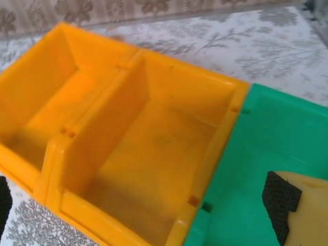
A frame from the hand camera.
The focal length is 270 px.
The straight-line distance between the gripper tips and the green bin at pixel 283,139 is 22.3 cm.
